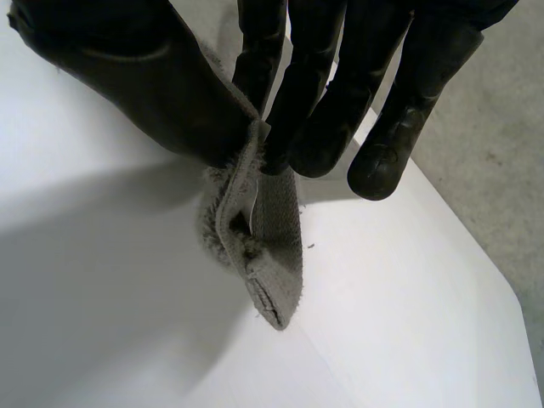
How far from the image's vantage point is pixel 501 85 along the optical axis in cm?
54.3

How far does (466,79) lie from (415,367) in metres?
0.515

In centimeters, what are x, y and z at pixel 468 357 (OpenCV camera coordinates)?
(19.1, 14.9, 31.6)

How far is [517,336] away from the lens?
0.474m

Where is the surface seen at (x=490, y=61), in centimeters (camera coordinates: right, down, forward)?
(36.3, -22.8, 54.2)

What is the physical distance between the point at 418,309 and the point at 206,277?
21.9 cm

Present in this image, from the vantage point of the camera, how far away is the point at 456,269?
0.444m

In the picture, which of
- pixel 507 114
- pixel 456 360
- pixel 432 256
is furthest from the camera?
pixel 507 114

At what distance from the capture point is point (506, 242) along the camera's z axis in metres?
0.600

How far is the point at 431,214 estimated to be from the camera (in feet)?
1.699

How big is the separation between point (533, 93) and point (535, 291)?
34.5 centimetres

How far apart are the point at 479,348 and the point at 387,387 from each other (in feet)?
0.668

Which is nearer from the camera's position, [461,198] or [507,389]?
[507,389]

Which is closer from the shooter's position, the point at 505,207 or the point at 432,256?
the point at 432,256

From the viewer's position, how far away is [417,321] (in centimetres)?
28.6

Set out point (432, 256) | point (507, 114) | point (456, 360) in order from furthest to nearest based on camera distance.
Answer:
point (507, 114)
point (432, 256)
point (456, 360)

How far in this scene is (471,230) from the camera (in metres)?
0.624

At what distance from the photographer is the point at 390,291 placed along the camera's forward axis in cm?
28.5

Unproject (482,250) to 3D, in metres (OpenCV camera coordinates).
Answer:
(0.395, 0.091, 0.615)

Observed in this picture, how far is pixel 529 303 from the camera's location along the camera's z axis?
23.77 inches

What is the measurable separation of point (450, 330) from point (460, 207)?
14.54 inches

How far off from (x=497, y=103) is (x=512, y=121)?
0.039 meters
